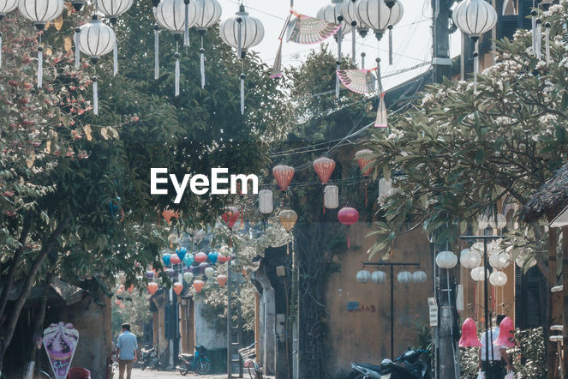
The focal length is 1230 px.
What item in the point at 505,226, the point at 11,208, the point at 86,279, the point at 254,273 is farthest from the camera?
the point at 254,273

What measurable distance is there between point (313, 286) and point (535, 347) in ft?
39.6

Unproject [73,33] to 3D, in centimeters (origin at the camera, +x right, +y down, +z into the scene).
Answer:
(-282, -209, 1650)

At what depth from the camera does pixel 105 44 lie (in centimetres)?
1379

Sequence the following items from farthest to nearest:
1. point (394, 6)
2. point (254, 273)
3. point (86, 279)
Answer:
point (254, 273) > point (86, 279) > point (394, 6)

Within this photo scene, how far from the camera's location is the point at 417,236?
117 feet

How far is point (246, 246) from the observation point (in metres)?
49.1

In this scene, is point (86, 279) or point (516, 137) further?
point (86, 279)

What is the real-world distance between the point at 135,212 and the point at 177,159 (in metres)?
3.12

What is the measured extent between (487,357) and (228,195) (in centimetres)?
601

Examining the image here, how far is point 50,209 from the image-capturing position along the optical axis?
60.5 ft

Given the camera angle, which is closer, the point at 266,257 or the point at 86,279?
the point at 86,279

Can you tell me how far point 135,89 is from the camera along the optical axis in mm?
22733

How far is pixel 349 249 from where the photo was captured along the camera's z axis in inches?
1393

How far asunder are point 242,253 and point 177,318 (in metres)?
27.4

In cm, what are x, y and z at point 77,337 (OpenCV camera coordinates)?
(-452, 324, 2707)

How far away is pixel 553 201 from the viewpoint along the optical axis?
15.1m

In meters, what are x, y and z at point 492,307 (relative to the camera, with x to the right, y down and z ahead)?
(5.34, 3.02, 31.67)

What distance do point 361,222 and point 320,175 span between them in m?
6.57

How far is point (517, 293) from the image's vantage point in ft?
90.6

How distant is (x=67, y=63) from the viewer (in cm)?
1727

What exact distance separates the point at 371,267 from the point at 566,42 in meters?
16.0

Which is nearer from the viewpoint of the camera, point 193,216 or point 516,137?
point 516,137
